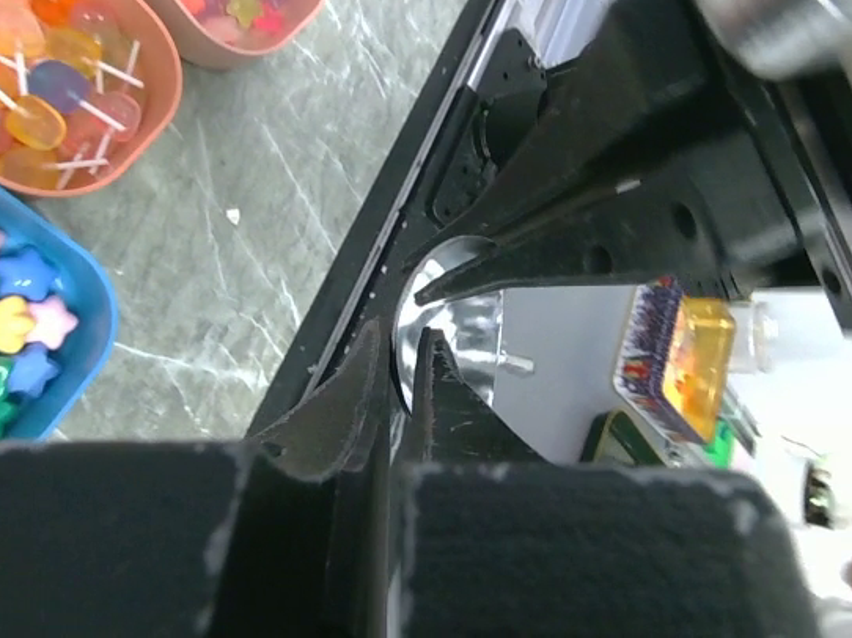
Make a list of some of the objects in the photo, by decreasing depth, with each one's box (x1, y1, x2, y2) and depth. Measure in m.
star-shaped candy: [27, 295, 79, 350], 0.266 m
star-shaped candy: [6, 344, 61, 399], 0.258 m

